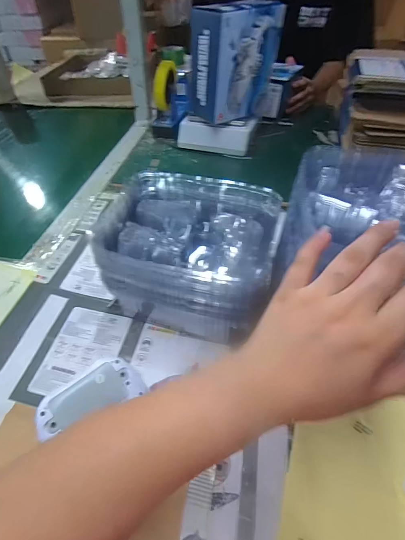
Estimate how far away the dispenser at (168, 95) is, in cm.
87.6
